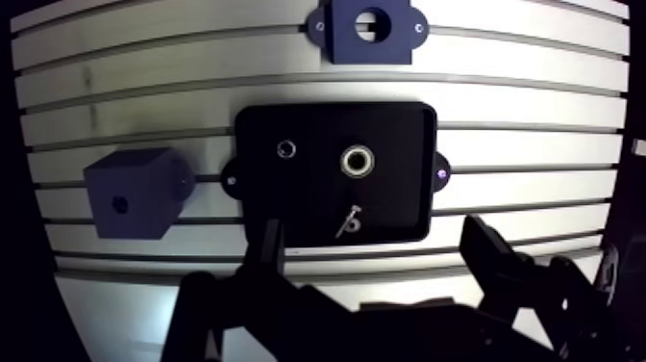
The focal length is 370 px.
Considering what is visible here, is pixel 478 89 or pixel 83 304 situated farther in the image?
pixel 83 304

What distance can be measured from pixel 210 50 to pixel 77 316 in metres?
0.419

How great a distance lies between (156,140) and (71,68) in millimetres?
139

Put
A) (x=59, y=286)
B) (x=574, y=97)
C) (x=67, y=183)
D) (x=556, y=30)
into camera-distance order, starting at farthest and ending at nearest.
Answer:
(x=59, y=286)
(x=67, y=183)
(x=574, y=97)
(x=556, y=30)

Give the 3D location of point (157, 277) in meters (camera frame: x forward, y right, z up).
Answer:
(0.424, -0.190, -0.116)

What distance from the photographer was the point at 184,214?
1.310 feet

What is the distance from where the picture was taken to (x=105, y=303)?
1.413 ft

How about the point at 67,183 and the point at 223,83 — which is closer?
the point at 223,83

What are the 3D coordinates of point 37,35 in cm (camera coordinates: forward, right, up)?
(32.7, -32.5, 17.9)

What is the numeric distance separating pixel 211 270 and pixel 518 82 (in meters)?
0.420

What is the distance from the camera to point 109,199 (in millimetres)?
319

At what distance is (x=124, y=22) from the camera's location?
330mm

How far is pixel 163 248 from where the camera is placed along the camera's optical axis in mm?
416

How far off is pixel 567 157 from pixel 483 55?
17.6 cm

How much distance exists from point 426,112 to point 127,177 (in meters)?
0.296

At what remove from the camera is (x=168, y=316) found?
0.434 metres

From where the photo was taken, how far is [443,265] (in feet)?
1.394

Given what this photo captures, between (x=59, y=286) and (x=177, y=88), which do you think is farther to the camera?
(x=59, y=286)

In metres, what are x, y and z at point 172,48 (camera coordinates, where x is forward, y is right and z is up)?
(0.341, -0.140, 0.139)

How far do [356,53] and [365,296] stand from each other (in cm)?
27.5

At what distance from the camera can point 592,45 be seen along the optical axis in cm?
33.0

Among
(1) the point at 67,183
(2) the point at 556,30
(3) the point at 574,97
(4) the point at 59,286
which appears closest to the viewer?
(2) the point at 556,30

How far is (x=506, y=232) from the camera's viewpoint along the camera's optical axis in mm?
410
